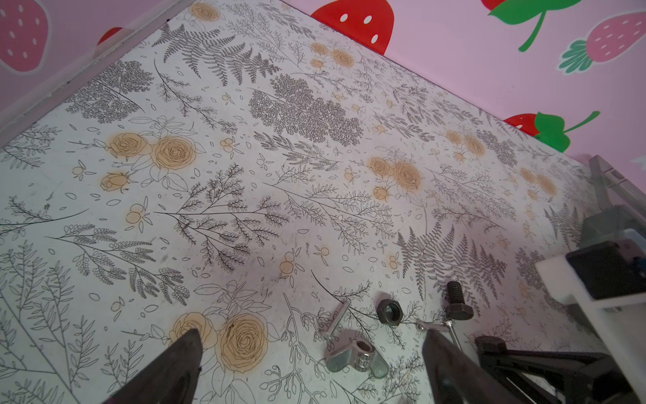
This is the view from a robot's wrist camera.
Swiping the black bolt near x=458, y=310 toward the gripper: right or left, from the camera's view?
left

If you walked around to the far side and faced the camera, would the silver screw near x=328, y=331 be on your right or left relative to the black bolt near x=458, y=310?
right

